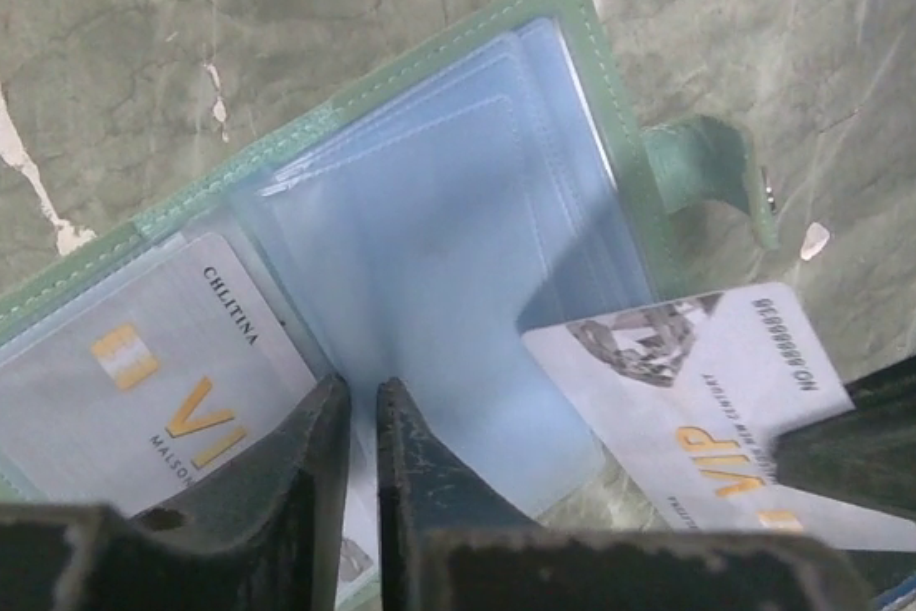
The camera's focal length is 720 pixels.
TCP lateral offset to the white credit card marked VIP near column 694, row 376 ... right 7 cm
